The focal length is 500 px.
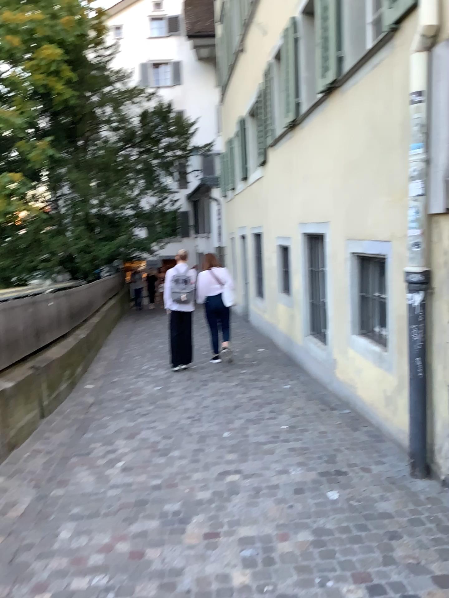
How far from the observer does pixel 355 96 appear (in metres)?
4.32

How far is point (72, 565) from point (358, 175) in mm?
3588

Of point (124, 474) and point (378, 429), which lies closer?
point (124, 474)

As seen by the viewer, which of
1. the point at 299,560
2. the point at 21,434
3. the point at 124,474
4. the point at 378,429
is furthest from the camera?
the point at 21,434

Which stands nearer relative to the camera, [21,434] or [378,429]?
[378,429]

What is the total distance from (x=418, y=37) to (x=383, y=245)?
149 centimetres

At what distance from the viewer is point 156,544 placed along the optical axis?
2.72 metres

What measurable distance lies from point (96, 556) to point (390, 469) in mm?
1989

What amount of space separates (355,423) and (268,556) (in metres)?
2.10

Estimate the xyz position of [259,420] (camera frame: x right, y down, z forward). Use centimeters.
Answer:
(34, 120, 467)

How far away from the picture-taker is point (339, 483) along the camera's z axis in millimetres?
3252

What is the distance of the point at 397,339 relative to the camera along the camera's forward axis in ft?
12.1

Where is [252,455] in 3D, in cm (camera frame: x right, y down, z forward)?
(22, 126, 385)

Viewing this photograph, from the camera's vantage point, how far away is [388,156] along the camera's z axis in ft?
12.1

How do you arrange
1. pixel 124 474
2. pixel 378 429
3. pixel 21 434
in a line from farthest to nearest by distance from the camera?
pixel 21 434 > pixel 378 429 > pixel 124 474

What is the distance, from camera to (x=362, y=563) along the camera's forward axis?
241 cm

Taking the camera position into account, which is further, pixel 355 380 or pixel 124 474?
pixel 355 380

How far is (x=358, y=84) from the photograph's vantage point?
167 inches

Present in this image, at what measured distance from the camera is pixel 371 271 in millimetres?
4348

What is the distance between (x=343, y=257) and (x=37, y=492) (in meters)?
3.28

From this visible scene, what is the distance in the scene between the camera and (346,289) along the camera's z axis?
4.82 m

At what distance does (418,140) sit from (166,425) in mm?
3265

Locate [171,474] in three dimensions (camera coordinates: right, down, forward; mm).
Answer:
(-384, 1324, 3619)
